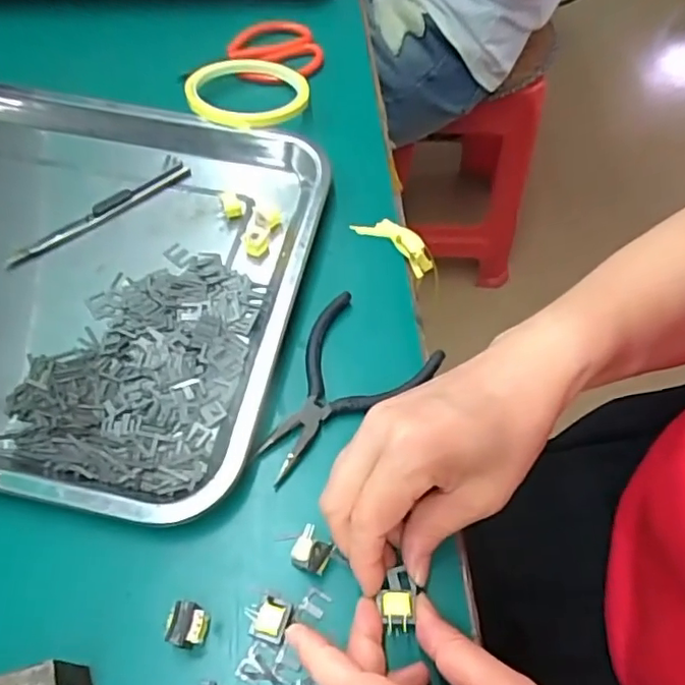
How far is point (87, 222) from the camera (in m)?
0.408
